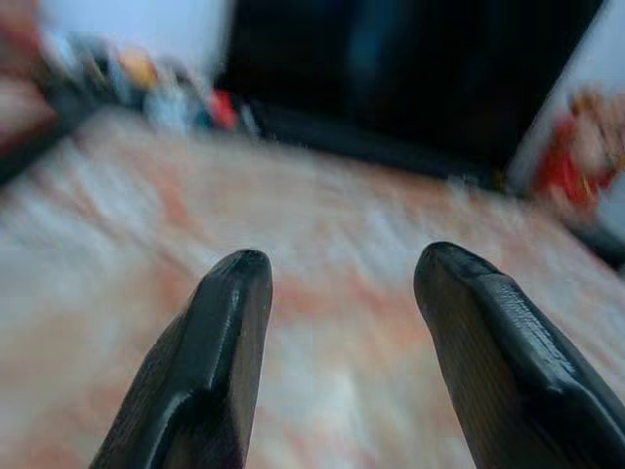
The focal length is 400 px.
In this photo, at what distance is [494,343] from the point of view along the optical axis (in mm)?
63

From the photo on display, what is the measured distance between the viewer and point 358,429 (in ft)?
0.94

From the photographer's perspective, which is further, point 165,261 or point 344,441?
point 165,261

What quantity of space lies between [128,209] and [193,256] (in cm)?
10.9

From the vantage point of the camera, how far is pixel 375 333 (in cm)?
37.6

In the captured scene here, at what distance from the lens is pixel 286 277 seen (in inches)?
16.34

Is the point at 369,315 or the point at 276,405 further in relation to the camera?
the point at 369,315

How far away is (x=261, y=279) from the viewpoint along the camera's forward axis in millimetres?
88

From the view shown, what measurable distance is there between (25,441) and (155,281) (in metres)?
0.16

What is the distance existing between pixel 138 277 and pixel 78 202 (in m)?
0.14

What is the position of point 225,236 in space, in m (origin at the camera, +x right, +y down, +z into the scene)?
(-0.102, 0.000, 0.447)

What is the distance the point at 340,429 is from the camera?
28.1 cm

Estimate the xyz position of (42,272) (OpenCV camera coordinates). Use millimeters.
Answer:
(-233, 30, 336)

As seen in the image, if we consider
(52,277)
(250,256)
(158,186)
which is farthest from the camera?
(158,186)

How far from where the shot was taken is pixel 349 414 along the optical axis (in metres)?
0.29

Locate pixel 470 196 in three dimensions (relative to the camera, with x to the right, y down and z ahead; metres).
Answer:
(0.332, -0.086, 0.851)

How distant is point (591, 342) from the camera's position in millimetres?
460

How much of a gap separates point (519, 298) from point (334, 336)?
30.2cm

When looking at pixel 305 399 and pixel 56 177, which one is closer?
pixel 305 399

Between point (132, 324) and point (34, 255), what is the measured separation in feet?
0.40

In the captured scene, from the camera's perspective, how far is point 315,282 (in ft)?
1.38

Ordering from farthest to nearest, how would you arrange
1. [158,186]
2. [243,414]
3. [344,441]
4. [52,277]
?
[158,186] → [52,277] → [344,441] → [243,414]
